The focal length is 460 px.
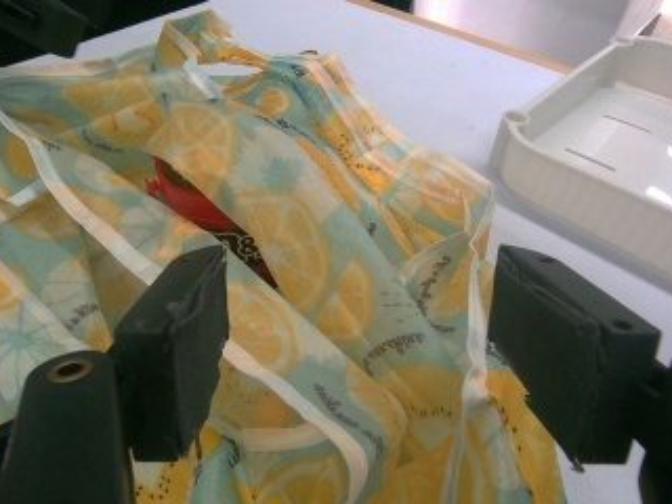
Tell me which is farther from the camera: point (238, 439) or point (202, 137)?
point (202, 137)

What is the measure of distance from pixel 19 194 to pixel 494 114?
0.320m

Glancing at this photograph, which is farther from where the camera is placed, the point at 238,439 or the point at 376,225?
the point at 376,225

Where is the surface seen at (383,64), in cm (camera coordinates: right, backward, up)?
(4.2, -41.2, 16.9)

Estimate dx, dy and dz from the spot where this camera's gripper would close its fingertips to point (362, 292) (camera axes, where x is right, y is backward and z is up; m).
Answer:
(0.004, -0.039, -0.007)

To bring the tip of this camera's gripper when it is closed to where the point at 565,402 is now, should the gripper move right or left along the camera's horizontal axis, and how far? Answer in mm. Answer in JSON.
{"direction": "right", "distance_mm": 33}

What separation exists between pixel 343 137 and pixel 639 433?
187 mm

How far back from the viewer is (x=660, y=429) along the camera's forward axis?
2.57 inches

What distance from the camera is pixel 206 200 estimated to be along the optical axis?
0.175 metres

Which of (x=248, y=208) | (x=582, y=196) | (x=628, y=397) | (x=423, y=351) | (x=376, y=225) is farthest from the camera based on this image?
(x=582, y=196)

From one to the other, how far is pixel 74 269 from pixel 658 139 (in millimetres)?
385

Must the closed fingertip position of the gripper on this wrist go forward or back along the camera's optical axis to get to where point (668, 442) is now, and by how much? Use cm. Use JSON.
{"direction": "back", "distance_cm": 4.9}

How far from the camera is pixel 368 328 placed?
0.149 meters

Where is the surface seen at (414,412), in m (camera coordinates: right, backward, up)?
(0.024, -0.142, -0.050)

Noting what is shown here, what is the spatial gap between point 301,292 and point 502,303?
3.04 inches

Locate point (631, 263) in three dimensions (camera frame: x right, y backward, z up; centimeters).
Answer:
(16.2, -25.5, -0.6)

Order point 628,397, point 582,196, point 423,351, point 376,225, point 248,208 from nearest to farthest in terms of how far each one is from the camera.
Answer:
point 628,397, point 423,351, point 248,208, point 376,225, point 582,196

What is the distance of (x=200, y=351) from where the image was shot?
7.7 cm

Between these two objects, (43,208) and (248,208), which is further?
(43,208)

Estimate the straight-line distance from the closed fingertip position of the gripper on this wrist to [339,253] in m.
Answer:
0.044

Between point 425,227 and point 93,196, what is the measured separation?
0.144 meters

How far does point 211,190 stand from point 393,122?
21.5 centimetres

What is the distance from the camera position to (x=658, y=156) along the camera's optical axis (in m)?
0.322

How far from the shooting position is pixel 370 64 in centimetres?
41.1

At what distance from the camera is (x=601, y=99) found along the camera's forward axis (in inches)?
14.54

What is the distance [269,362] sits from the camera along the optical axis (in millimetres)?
132

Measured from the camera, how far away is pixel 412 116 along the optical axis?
1.163ft
